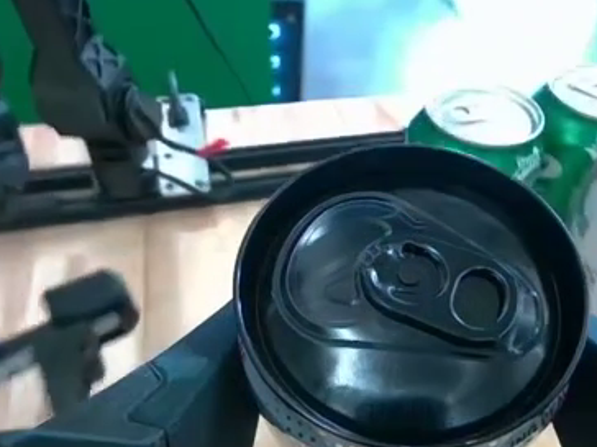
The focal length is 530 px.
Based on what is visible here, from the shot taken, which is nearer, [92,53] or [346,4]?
[92,53]

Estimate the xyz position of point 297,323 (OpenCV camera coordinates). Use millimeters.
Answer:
(0, 15, 81)

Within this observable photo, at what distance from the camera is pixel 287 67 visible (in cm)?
188.3

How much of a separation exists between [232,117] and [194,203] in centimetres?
16.6

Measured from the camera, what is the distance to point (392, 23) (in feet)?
9.44

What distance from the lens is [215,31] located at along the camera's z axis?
1.46 meters

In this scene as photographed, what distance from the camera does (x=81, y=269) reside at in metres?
0.52

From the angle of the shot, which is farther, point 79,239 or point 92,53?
point 79,239

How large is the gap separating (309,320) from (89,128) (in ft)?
1.50

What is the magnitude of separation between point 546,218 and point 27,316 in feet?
1.60

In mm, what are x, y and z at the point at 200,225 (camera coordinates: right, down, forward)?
(-98, 2, 564)

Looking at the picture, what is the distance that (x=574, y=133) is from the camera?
235 mm

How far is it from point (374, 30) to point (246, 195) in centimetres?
248.8

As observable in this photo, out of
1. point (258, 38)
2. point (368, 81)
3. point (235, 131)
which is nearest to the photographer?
point (235, 131)

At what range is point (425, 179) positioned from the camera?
9.4cm

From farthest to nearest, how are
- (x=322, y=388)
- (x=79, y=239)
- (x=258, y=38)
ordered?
(x=258, y=38) → (x=79, y=239) → (x=322, y=388)

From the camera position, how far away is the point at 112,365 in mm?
445

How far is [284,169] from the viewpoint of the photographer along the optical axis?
1.983 feet

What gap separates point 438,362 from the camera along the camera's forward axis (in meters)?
0.08

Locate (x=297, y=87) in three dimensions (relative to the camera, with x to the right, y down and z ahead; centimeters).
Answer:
(0.3, -48.5, 193.7)

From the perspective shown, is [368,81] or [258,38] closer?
[258,38]
